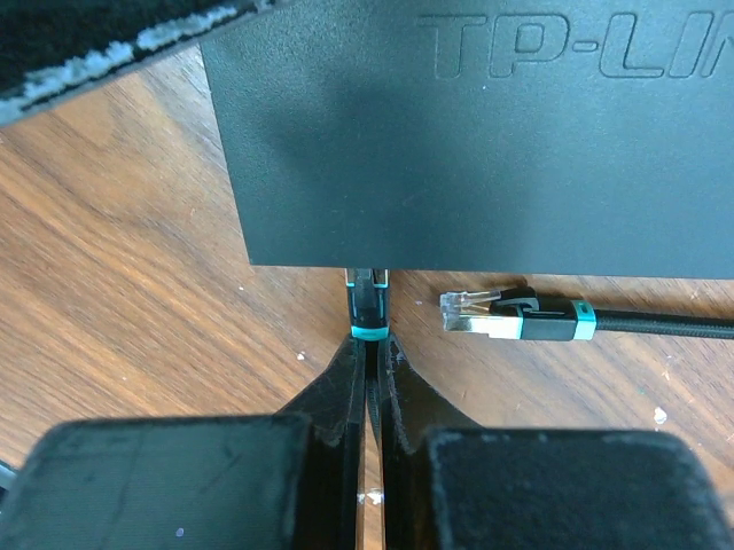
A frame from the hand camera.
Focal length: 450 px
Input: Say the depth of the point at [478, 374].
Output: Roughly 0.155m
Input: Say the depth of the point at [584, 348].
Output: Roughly 0.146m
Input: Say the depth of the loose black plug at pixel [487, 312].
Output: Roughly 0.131m
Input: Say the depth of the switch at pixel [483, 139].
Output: Roughly 0.089m
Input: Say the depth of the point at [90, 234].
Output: Roughly 0.142m
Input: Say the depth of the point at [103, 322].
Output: Roughly 0.159m
